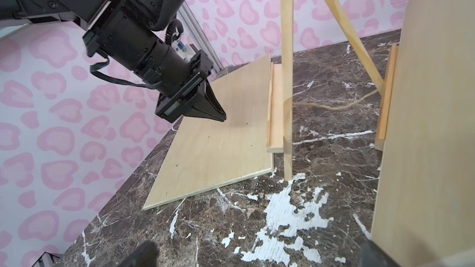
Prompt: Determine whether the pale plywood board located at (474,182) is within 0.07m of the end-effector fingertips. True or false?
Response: false

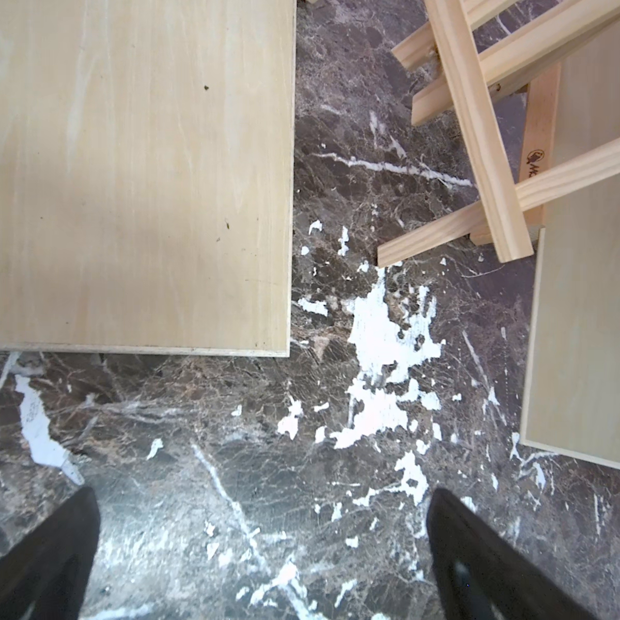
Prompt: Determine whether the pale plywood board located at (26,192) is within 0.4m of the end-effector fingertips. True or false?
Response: true

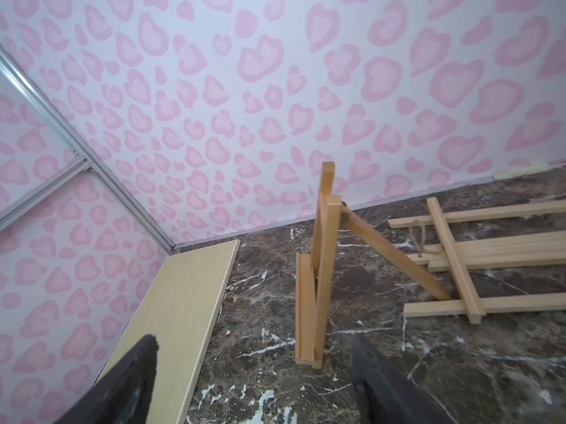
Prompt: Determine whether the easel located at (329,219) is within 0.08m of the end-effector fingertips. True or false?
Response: false

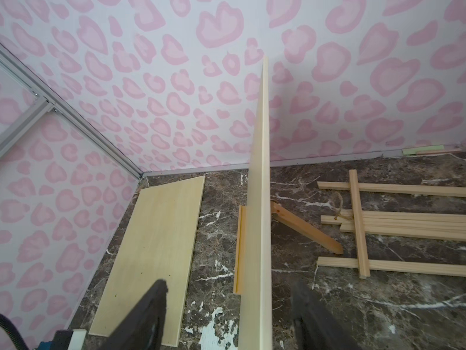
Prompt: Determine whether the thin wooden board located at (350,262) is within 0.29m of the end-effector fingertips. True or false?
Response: false

